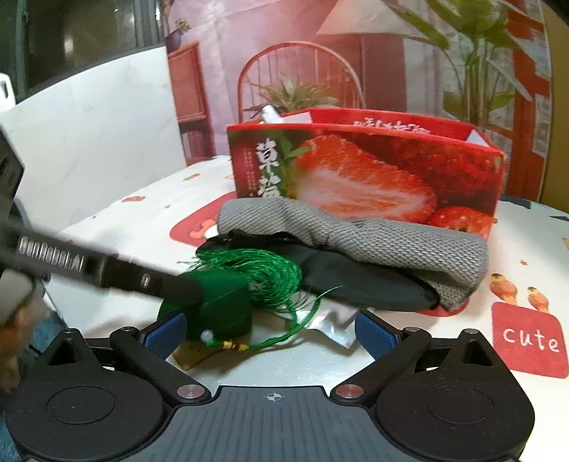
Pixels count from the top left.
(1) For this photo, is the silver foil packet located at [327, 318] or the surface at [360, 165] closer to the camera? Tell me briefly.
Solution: The silver foil packet located at [327, 318] sits closer.
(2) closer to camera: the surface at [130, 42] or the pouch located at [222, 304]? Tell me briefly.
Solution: I'd say the pouch located at [222, 304].
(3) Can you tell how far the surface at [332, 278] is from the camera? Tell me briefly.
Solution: The depth is 21.7 cm.
